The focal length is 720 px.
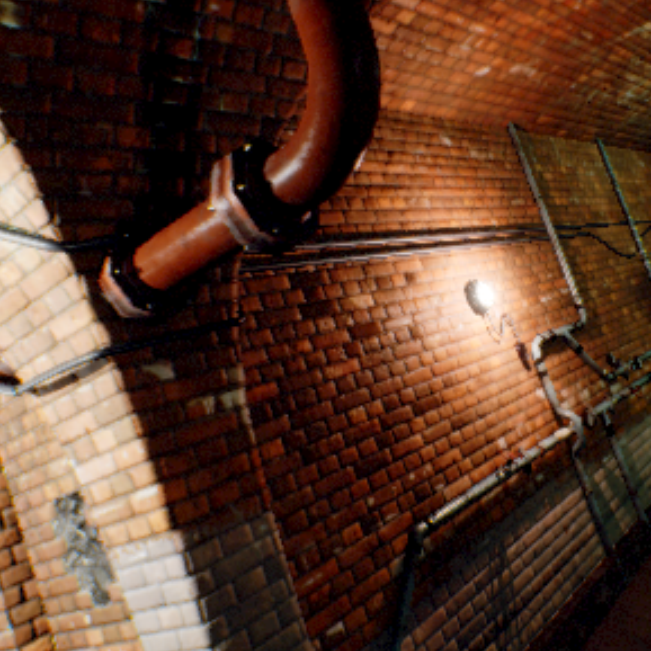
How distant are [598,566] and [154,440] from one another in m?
3.77

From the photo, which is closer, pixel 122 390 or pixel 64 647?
pixel 122 390

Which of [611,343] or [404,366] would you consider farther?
[611,343]

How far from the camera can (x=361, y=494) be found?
3944mm

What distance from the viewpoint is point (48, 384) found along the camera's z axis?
3275 millimetres

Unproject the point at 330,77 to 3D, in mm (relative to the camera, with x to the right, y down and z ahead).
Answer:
(25, -735, 2133)

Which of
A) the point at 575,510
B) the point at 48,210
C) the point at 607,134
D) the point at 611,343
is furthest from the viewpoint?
the point at 607,134

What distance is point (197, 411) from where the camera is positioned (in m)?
3.17

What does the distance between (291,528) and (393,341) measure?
1389mm

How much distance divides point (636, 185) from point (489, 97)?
4.01 metres

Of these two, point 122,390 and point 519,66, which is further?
point 519,66

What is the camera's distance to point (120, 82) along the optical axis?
286 cm

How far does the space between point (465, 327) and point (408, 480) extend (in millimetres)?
1348

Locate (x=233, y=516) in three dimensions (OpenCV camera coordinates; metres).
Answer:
(-0.34, 0.78, 3.16)

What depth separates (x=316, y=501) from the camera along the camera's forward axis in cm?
373

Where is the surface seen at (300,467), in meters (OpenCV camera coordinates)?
(-0.09, 0.70, 3.74)

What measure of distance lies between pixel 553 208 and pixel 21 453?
195 inches

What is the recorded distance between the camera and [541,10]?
496 centimetres

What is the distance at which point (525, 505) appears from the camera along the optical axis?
16.1ft

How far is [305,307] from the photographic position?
13.5 ft

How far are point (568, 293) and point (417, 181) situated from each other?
2095 mm

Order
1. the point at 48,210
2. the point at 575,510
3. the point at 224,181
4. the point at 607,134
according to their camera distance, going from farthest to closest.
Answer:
the point at 607,134
the point at 575,510
the point at 48,210
the point at 224,181

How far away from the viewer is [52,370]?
3.07 metres
